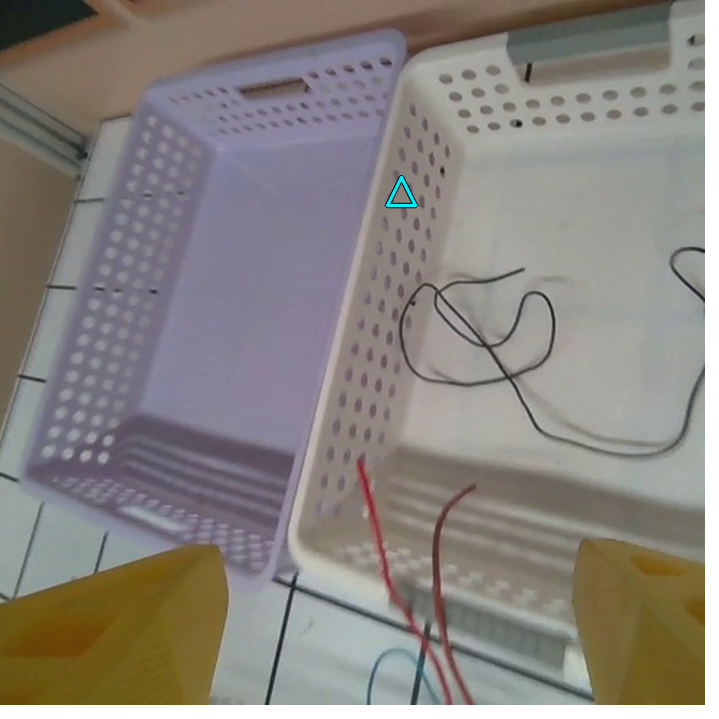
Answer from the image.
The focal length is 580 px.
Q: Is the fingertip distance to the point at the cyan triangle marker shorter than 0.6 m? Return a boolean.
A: true
